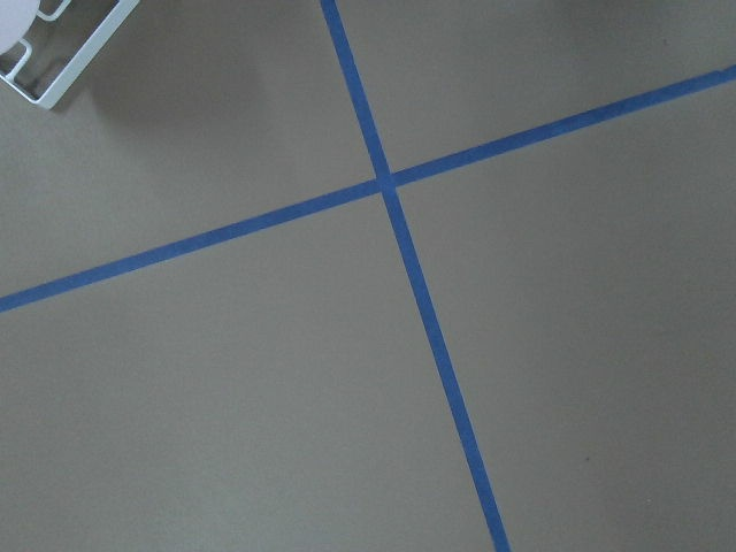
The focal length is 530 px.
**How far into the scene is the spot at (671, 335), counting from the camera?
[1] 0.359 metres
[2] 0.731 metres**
[1]

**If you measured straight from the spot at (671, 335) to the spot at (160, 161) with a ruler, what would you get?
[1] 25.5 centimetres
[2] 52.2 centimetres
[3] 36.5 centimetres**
[3]

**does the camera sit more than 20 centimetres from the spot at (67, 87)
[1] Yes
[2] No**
[1]

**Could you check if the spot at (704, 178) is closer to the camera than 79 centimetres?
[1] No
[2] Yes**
[2]

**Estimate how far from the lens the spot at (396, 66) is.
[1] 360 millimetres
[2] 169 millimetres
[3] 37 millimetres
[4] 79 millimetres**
[1]

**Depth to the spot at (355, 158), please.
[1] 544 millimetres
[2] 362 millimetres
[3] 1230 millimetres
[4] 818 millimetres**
[2]

